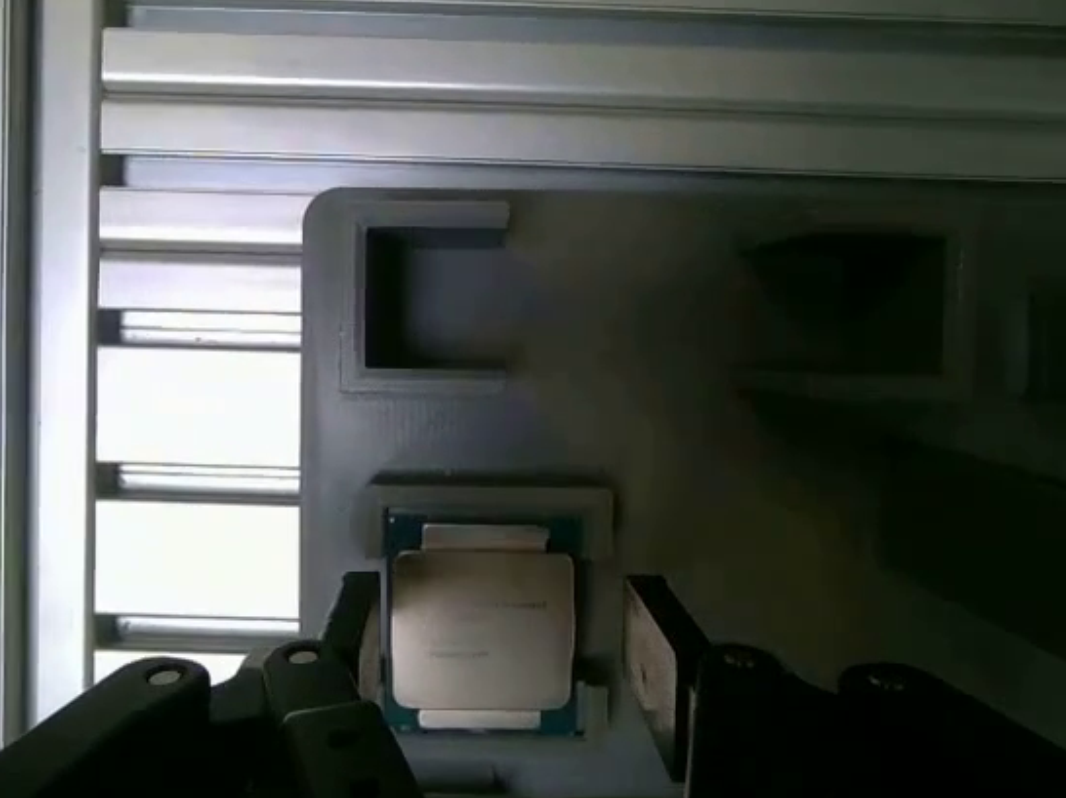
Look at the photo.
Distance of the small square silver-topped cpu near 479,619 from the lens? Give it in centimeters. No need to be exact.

18 cm or so.

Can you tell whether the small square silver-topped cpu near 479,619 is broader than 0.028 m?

Yes

